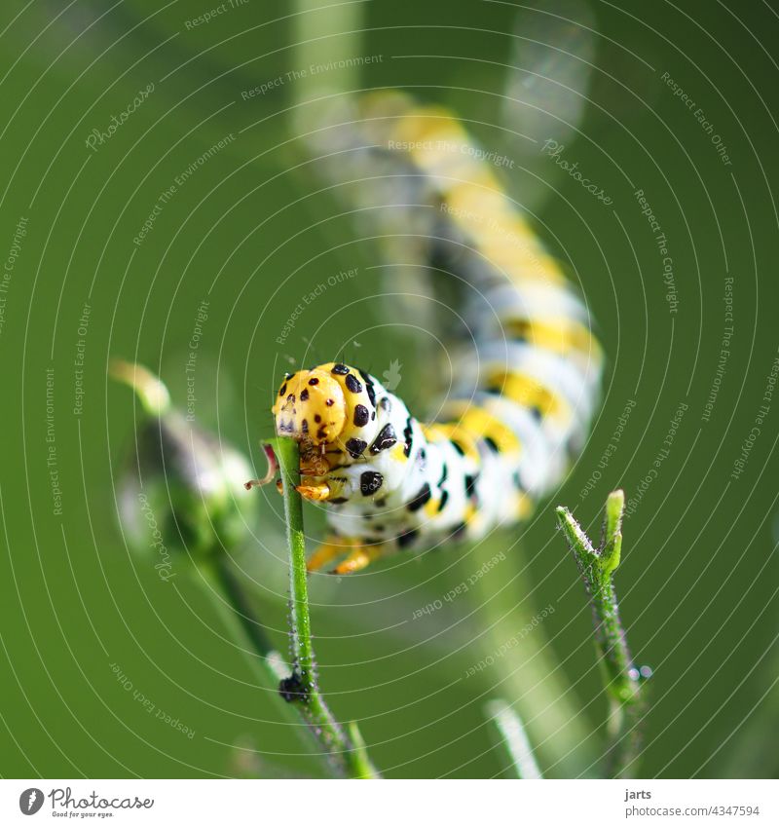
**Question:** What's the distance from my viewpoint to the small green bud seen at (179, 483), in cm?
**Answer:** 8.3 cm.

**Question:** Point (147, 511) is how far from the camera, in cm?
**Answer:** 8.4 cm.

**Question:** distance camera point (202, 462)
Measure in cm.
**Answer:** 8.5 cm.

